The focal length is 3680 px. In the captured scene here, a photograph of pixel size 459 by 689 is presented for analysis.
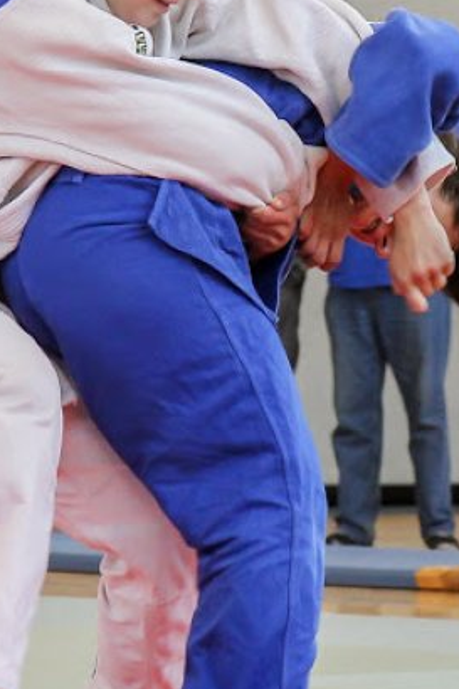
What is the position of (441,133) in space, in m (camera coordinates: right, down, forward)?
(0.28, -0.28, 4.97)

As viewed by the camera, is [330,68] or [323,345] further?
[323,345]

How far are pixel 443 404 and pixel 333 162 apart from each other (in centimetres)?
778

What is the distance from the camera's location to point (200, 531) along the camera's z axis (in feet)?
13.3

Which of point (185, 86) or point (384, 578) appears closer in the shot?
point (185, 86)

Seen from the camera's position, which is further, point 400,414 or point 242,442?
point 400,414

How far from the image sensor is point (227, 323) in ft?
13.4

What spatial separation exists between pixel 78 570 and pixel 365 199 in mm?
7111

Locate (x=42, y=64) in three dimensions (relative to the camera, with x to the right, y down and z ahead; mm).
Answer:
(-207, -311, 4096)

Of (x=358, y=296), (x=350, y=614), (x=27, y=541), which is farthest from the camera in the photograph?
(x=358, y=296)

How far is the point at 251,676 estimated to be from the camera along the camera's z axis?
391 cm

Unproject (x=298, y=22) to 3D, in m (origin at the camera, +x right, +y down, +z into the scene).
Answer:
(0.08, -0.39, 4.42)

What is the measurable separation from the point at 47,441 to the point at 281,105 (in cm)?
64

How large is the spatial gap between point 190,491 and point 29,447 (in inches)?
9.4

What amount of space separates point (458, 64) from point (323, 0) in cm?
27

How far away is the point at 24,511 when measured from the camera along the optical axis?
389 centimetres

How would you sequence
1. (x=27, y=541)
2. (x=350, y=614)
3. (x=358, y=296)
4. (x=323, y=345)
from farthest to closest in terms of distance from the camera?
(x=323, y=345)
(x=358, y=296)
(x=350, y=614)
(x=27, y=541)

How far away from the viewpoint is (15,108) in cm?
415

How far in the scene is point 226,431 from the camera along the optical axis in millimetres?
4043

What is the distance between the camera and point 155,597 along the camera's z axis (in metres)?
4.34

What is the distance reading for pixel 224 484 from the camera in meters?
4.04

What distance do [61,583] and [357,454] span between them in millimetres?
1798

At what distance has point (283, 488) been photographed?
13.2 ft
